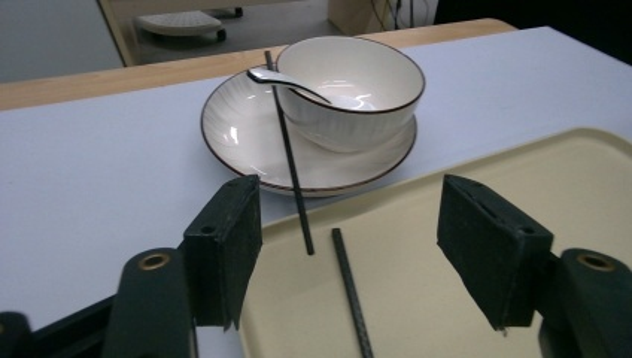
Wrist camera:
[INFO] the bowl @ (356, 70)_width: 0.108 metres
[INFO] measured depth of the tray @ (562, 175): 0.281 metres
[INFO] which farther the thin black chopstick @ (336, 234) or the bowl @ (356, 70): the bowl
